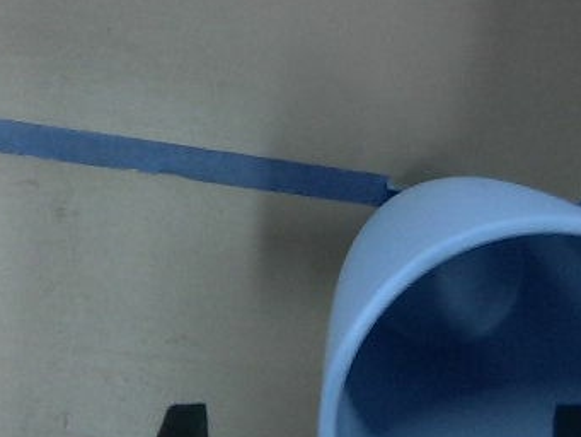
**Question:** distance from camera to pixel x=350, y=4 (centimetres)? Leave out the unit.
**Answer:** 22.5

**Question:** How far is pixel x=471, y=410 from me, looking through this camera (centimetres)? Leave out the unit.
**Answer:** 22.2

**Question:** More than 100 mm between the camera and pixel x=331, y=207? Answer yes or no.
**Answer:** Yes.

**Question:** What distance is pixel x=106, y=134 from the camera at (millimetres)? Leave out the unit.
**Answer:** 235

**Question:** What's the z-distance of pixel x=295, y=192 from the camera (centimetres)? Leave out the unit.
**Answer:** 23.8

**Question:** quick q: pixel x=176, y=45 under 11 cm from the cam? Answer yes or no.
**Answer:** No.

